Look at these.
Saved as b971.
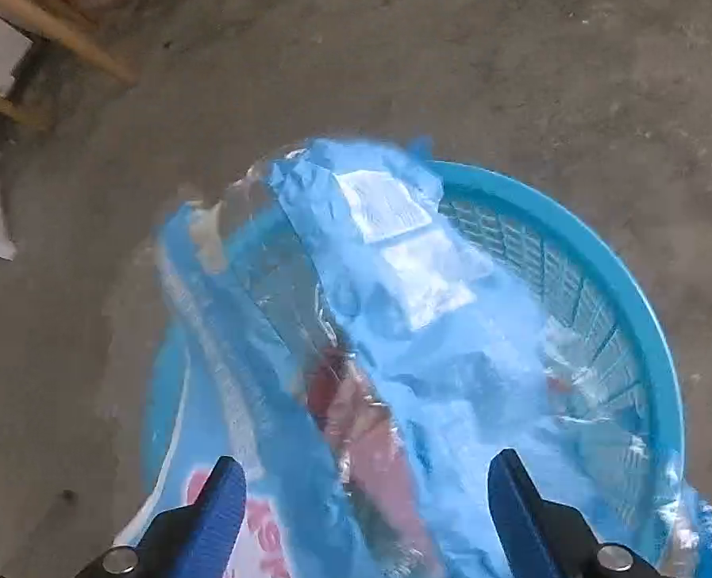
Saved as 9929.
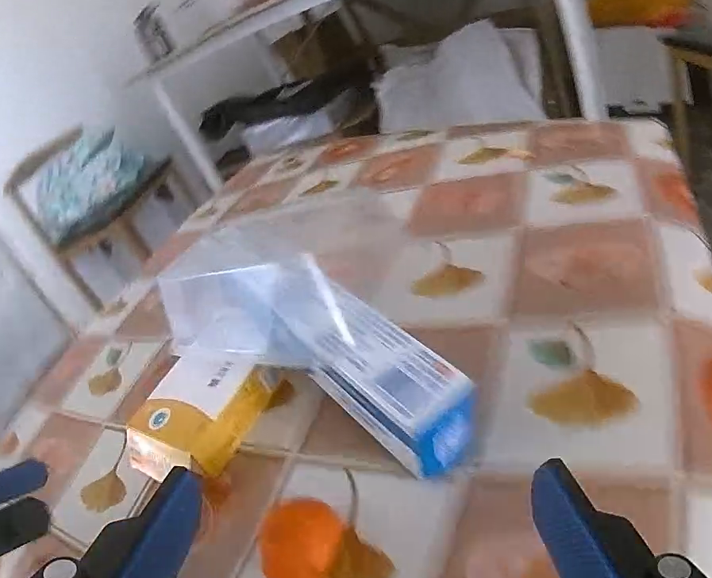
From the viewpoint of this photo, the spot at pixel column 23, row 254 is 1.507 meters away.
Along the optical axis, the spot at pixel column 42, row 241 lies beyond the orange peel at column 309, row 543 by 1.155 meters.
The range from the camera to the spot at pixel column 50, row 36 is 1.458 meters.
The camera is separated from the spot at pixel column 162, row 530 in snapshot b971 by 0.080 meters.
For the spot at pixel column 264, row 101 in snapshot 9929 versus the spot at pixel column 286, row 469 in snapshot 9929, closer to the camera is the spot at pixel column 286, row 469 in snapshot 9929.
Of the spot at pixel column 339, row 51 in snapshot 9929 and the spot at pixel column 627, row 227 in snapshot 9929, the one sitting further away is the spot at pixel column 339, row 51 in snapshot 9929.
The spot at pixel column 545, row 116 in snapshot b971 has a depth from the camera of 0.408 meters.
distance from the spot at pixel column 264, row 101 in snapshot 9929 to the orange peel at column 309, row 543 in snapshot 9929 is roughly 1.406 meters
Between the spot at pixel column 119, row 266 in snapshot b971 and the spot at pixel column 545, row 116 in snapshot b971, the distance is 0.566 meters.
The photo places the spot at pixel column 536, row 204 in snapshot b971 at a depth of 0.167 meters.
